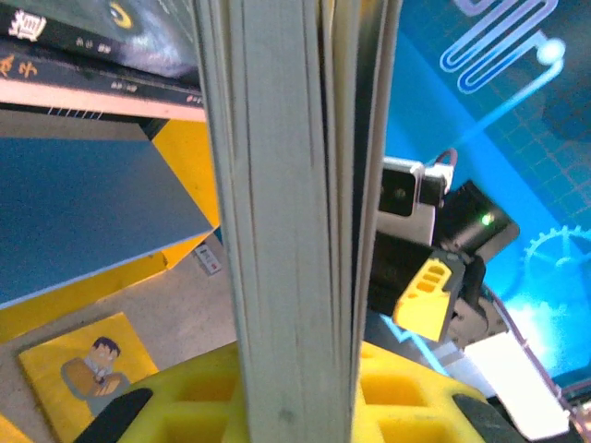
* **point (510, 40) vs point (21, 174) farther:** Point (510, 40)
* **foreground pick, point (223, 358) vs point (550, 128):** Point (223, 358)
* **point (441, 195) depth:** 28.2 centimetres
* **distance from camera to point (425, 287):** 24.1 centimetres
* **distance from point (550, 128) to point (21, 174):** 81.8 centimetres
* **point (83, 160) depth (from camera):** 50.2 centimetres
